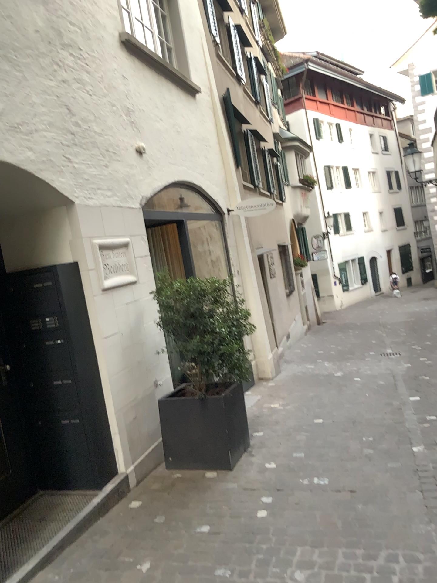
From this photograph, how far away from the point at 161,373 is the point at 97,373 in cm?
106

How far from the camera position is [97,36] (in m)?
4.30

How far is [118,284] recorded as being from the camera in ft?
13.6

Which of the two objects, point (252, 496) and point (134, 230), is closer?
point (252, 496)

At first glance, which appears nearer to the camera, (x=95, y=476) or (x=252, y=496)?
(x=252, y=496)

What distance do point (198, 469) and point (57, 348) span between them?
1535 millimetres

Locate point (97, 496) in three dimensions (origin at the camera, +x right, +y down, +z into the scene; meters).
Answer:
(-0.87, 1.48, 3.48)

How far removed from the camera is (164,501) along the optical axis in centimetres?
352

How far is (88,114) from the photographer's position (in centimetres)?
396

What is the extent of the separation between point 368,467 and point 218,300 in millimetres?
1752

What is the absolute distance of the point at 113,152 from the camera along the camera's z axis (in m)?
4.30

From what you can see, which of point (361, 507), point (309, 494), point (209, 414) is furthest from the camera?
point (209, 414)

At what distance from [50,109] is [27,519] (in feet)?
9.40

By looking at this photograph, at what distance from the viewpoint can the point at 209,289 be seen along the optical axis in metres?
4.08

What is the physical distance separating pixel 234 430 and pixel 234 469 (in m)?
0.34

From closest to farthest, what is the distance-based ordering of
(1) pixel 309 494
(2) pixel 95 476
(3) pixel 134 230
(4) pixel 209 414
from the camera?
1. (1) pixel 309 494
2. (2) pixel 95 476
3. (4) pixel 209 414
4. (3) pixel 134 230

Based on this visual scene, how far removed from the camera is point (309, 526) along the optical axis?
2.92 m

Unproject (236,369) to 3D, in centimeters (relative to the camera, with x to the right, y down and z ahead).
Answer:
(15, 66, 407)

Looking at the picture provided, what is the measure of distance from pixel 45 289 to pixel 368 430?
3094mm

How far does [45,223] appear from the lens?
3.69 m

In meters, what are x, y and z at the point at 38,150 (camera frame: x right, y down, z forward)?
(-1.23, -0.95, 3.31)

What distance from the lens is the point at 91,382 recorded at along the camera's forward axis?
3.65m

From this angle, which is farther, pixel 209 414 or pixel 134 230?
pixel 134 230
